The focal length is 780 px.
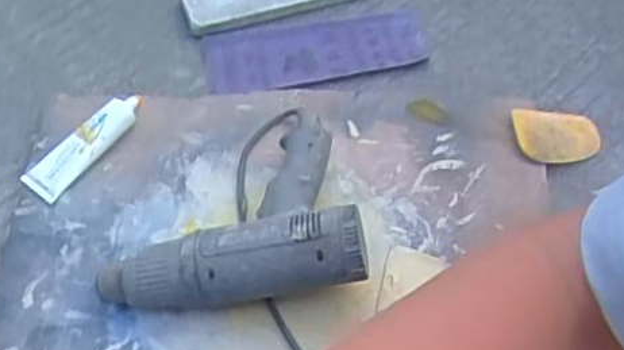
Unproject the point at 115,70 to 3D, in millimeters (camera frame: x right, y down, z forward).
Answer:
(-232, -123, 921)

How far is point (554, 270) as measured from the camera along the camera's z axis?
25.9 cm

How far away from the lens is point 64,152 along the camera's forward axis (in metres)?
0.81

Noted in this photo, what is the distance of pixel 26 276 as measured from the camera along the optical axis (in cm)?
75.1

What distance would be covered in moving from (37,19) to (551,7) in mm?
646

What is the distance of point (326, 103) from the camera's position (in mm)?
870

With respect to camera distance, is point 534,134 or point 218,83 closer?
point 534,134

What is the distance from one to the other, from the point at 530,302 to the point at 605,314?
0.96 inches

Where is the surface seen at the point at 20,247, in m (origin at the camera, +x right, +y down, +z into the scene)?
(-0.286, 0.072, 0.768)

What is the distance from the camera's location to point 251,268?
2.182ft

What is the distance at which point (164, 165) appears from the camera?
2.674ft

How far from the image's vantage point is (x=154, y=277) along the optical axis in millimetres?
675

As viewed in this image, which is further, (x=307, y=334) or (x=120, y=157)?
(x=120, y=157)

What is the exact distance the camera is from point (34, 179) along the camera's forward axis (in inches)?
31.84

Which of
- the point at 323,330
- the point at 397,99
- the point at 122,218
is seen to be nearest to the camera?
the point at 323,330

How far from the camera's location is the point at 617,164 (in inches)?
32.20

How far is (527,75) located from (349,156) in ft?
0.84

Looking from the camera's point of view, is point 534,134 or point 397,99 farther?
point 397,99

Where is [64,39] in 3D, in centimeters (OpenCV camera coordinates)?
(-29.7, -16.2, 93.6)

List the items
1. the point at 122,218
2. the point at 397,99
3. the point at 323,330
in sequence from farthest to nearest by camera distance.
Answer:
1. the point at 397,99
2. the point at 122,218
3. the point at 323,330

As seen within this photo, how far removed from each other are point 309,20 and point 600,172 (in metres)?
0.36

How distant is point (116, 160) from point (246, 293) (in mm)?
228

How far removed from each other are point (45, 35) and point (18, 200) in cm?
23.8
